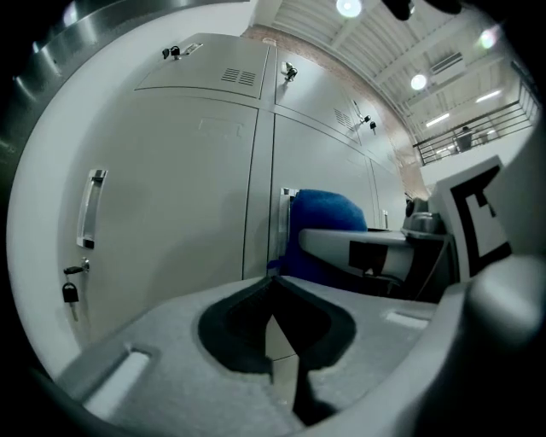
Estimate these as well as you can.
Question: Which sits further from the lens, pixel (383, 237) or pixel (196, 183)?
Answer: Pixel (196, 183)

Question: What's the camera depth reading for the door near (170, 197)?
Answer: Approx. 0.127 m

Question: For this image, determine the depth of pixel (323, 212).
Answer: Approx. 0.127 m

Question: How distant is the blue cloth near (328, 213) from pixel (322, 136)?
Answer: Approx. 0.201 m

